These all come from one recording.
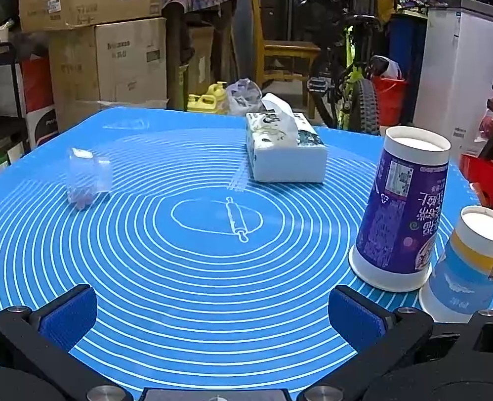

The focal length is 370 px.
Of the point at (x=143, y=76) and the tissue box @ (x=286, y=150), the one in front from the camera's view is the tissue box @ (x=286, y=150).
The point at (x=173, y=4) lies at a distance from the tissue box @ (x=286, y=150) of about one thousand one hundred seventeen millimetres.
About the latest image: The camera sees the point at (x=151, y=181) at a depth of four hundred fifty-four millimetres.
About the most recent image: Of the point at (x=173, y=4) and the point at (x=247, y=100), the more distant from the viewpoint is the point at (x=247, y=100).
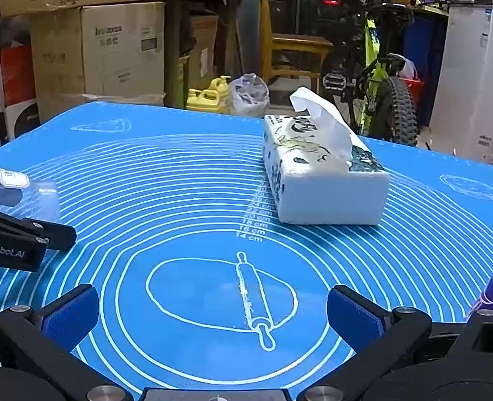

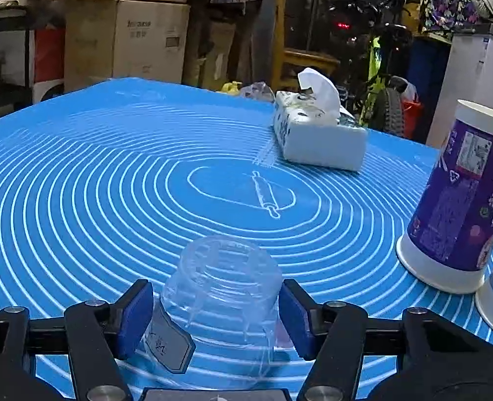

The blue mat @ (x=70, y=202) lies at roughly two hundred sixty-three millimetres from the camera.
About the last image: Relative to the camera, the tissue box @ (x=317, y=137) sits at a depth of three hundred eighty-five millimetres.
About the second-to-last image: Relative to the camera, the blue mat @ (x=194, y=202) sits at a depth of three hundred twenty-two millimetres.
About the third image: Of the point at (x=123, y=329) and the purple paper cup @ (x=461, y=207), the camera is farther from the purple paper cup @ (x=461, y=207).
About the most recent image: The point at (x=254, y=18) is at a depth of one thousand nine hundred thirty millimetres.
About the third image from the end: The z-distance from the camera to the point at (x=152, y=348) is two hundred thirty-eight millimetres.
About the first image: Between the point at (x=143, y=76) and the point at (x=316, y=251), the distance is one thousand one hundred twenty-nine millimetres.
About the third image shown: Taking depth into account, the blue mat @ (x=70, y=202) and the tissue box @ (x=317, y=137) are two hundred fifty-four millimetres apart.
